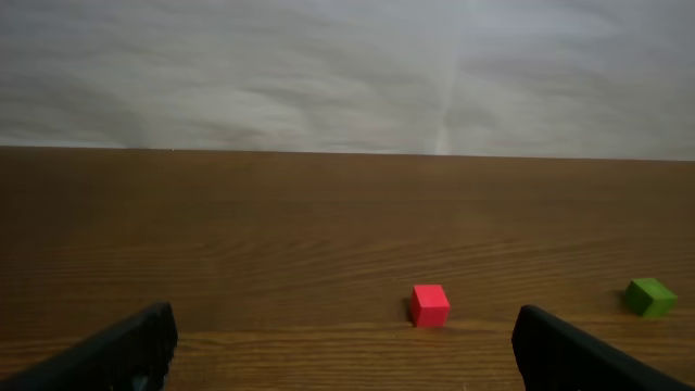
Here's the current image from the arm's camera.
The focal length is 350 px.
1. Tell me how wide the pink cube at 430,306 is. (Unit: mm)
36 mm.
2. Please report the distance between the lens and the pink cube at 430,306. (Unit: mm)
306 mm.
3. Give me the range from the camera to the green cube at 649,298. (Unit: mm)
335 mm.
